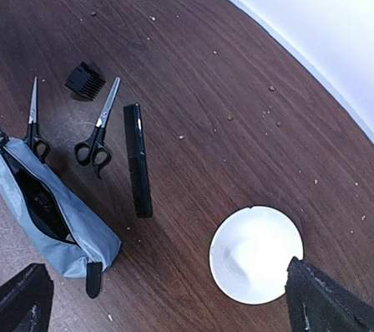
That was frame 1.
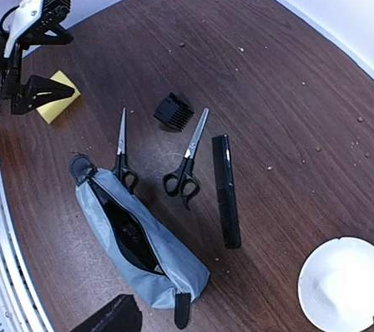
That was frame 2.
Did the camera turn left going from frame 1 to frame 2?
yes
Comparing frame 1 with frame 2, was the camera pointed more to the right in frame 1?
yes
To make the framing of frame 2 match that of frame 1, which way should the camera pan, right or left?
right
